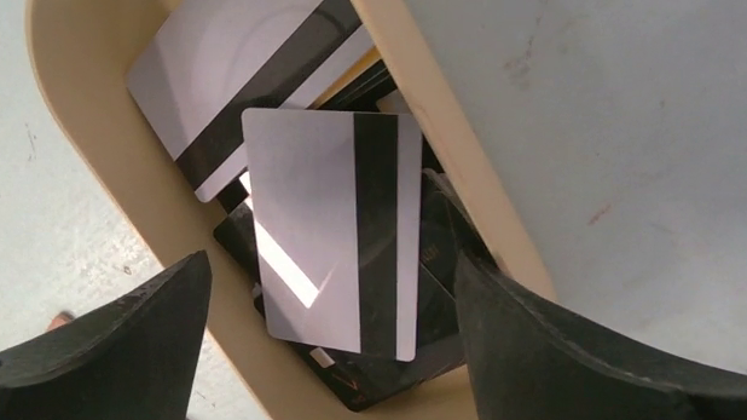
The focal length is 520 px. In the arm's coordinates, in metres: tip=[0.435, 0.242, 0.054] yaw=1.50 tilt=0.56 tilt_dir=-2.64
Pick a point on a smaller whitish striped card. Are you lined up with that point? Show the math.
Smaller whitish striped card: pixel (334, 161)
Where the gripper would land: (347, 238)
Error right in the picture ≈ -0.005 m
Error up in the picture ≈ 0.025 m
Picture right, in the arm's axes = (cos(yaw), sin(yaw)) = (cos(1.50), sin(1.50)) = (0.071, 0.997)
Picture up, in the arm's axes = (-sin(yaw), cos(yaw)) = (-0.997, 0.071)
Move = error right * picture right + error up * picture up = -0.005 * (0.071, 0.997) + 0.025 * (-0.997, 0.071) = (-0.025, -0.003) m
Goal = tip + move = (0.435, 0.242) + (-0.025, -0.003) = (0.410, 0.239) m
Distance to move = sqrt((-0.025)^2 + (-0.003)^2) = 0.025 m
Lined up (within 0.02 m)? 0.025 >= 0.02, so no
